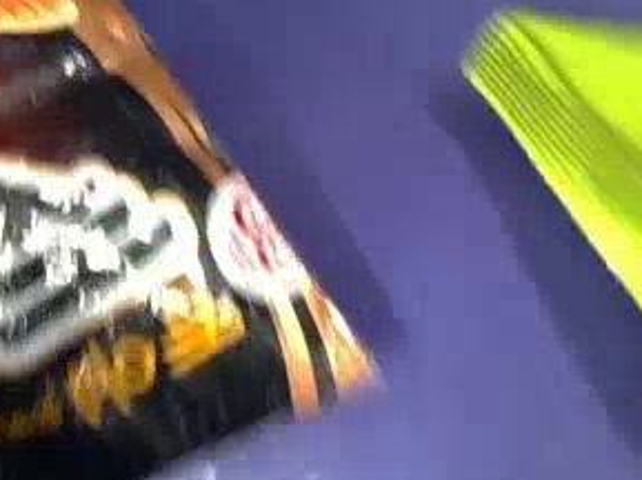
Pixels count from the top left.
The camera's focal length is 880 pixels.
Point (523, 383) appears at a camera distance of 19 cm.
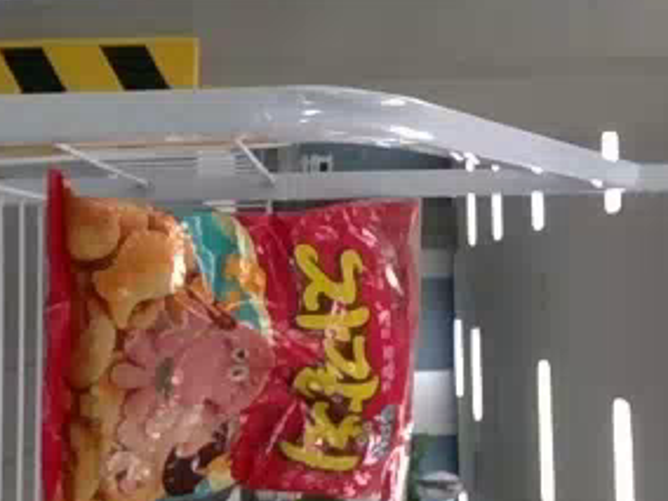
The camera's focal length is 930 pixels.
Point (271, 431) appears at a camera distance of 48 cm.
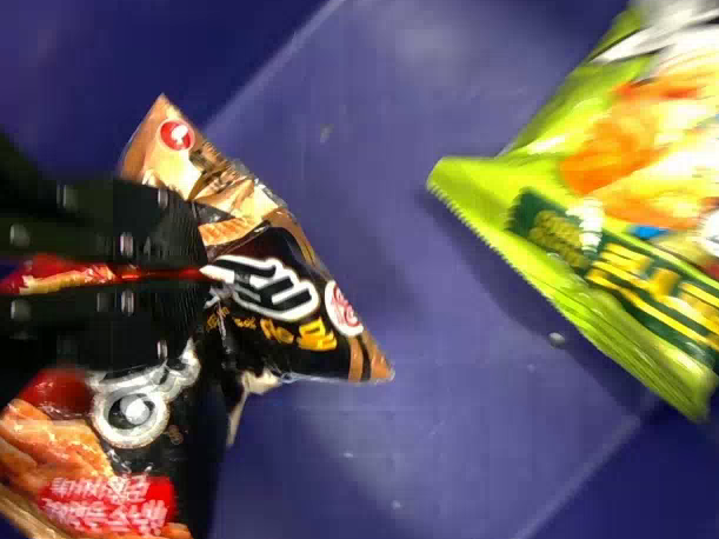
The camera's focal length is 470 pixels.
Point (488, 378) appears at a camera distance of 25 cm.
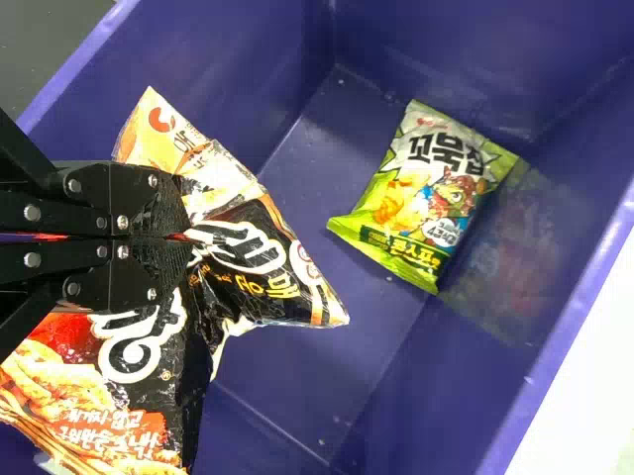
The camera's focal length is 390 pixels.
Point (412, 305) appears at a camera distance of 38 cm.
